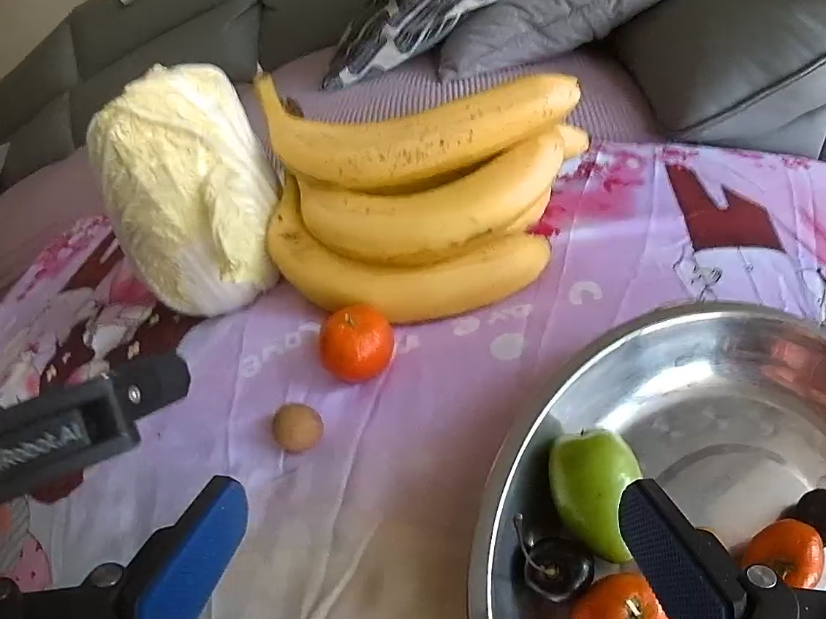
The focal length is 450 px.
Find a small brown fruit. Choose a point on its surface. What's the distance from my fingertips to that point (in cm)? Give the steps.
Where the fingertips would meet: at (433, 472), depth ~ 12.9 cm
Small brown fruit: at (297, 427), depth ~ 20.9 cm
Ahead = object depth - fingertip depth = 20.9 - 12.9 = 8.0 cm
Right of the fingertips ~ -6.5 cm
Down from the fingertips ~ 0.2 cm
Straight-line distance = sqrt(ahead**2 + right**2 + down**2) = sqrt(8.0**2 + (-6.5)**2 + 0.2**2) = 10.3 cm
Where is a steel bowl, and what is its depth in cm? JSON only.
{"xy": [743, 408], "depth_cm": 18.4}
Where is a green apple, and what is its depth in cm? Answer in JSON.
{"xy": [593, 464], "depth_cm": 15.5}
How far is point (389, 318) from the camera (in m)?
0.255
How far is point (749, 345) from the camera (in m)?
0.184
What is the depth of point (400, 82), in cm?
48.3
